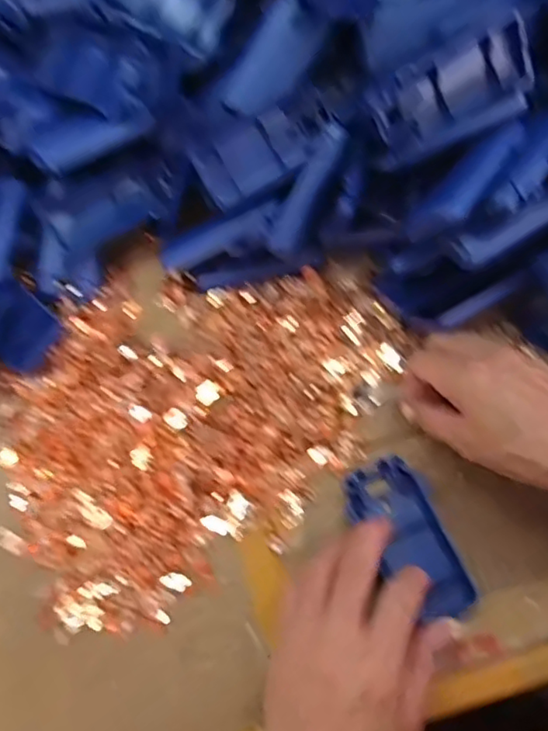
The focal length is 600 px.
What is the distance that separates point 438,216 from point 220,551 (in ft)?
0.782

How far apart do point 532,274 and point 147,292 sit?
10.52 inches

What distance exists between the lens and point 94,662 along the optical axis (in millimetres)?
351

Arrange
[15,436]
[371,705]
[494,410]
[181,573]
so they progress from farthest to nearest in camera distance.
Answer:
1. [15,436]
2. [181,573]
3. [494,410]
4. [371,705]

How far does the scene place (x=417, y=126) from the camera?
0.378 m

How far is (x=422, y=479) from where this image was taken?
37.3cm

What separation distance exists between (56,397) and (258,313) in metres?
0.149

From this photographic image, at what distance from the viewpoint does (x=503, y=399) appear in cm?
32.8

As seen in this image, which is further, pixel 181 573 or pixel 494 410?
pixel 181 573

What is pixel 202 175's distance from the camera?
0.390 m

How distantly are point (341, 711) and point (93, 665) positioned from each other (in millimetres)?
149

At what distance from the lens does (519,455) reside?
1.060 feet

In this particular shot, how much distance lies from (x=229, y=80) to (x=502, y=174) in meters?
0.190

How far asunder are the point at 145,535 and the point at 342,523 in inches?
4.74

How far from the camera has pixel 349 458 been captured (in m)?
0.390

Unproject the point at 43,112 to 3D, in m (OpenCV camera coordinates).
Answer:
(-0.156, -0.171, 0.400)

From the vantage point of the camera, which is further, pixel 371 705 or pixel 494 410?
pixel 494 410

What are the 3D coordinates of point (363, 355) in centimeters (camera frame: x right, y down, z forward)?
(6.1, -0.7, 41.5)

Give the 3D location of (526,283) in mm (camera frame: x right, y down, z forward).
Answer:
(169, -55, 405)

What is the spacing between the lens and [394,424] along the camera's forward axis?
1.299 ft

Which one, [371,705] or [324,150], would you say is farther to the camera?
[324,150]

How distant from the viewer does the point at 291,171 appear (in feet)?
1.278

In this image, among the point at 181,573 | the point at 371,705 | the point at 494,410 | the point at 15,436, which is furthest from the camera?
the point at 15,436
